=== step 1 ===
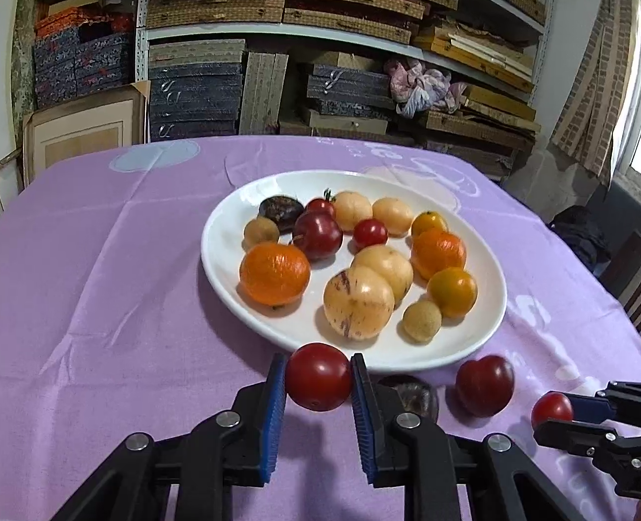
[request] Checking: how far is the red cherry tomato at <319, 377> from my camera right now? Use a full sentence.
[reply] The camera's distance to the red cherry tomato at <319, 377> comes out to 10.6 centimetres.
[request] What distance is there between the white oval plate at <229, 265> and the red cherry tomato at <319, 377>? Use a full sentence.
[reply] In the real scene, the white oval plate at <229, 265> and the red cherry tomato at <319, 377> are separated by 14.2 centimetres, point to point.
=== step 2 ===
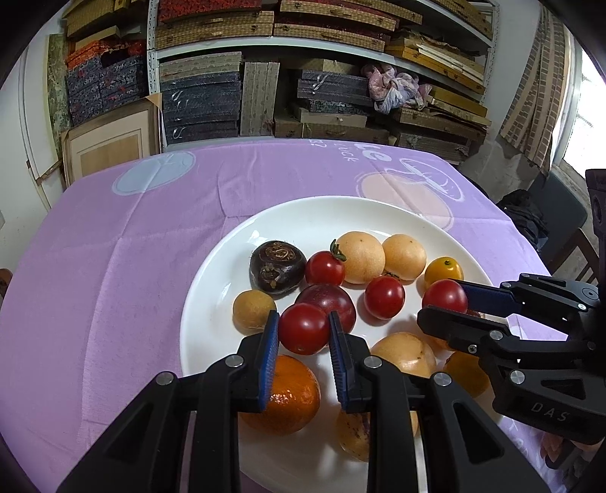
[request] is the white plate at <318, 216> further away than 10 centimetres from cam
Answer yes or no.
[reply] Yes
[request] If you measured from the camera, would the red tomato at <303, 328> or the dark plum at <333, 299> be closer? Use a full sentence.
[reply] From the camera's viewpoint, the closer of the red tomato at <303, 328> and the dark plum at <333, 299> is the red tomato.
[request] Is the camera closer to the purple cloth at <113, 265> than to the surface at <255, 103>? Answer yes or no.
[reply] Yes
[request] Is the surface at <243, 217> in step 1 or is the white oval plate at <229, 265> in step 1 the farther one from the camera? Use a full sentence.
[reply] Depth comparison of the surface at <243, 217> in step 1 and the white oval plate at <229, 265> in step 1: the farther is the surface at <243, 217> in step 1.
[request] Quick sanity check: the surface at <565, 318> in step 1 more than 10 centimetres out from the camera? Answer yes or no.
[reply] Yes
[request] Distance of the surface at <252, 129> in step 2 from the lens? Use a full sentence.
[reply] The distance between the lens and the surface at <252, 129> in step 2 is 102.2 centimetres.
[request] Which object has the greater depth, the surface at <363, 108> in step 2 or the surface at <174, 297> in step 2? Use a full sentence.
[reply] Checking the surface at <363, 108> in step 2 against the surface at <174, 297> in step 2, the farther from the camera turns out to be the surface at <363, 108> in step 2.
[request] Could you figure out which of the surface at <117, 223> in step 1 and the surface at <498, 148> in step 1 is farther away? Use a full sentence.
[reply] For the surface at <117, 223> in step 1 versus the surface at <498, 148> in step 1, the deeper object is the surface at <498, 148> in step 1.
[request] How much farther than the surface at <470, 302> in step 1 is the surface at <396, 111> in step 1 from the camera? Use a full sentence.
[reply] The surface at <396, 111> in step 1 is more remote from the camera than the surface at <470, 302> in step 1 by 95.9 centimetres.
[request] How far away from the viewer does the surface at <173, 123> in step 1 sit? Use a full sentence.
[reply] Measured from the camera, the surface at <173, 123> in step 1 is 108.2 centimetres away.
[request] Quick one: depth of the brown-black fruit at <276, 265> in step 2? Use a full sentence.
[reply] The brown-black fruit at <276, 265> in step 2 sits 16.8 centimetres from the camera.
